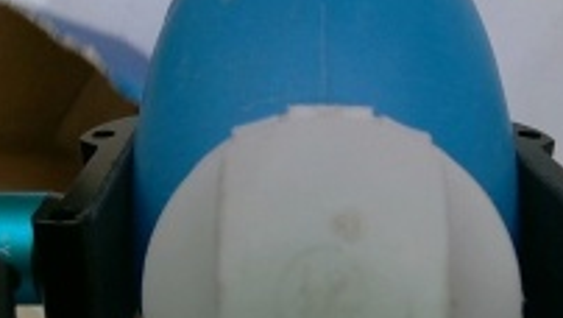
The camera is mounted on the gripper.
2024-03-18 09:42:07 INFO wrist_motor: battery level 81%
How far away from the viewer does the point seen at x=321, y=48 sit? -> I'd say 3.1 inches.
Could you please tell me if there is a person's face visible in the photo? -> No, there is no face visible in the photo.
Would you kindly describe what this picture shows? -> It is a close-up of a smooth, rounded blue object with a white piece on its front, with black gripper-like parts on both sides, a teal cylindrical part at the lower left and something brown behind it.
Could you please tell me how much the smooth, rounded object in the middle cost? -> Sorry, the photo can't show that.
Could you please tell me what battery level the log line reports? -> 81%
